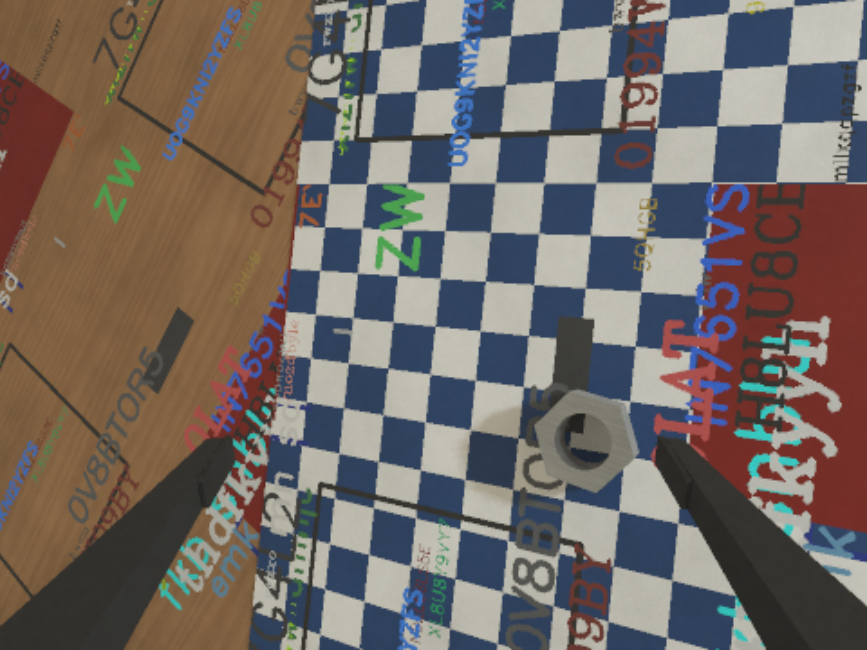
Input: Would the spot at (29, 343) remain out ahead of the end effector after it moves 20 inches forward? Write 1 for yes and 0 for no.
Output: 0
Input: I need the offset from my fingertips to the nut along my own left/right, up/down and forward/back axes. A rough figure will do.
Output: right: 2 inches, down: 2 inches and forward: 4 inches
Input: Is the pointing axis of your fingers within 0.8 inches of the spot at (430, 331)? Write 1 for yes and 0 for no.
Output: 0
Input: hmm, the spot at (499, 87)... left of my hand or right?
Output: right
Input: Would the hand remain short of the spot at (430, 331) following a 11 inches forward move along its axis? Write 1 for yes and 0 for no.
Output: 0
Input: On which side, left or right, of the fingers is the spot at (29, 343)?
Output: left
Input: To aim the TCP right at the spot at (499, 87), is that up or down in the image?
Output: up
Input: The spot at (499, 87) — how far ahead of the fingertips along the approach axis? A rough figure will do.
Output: 7 inches
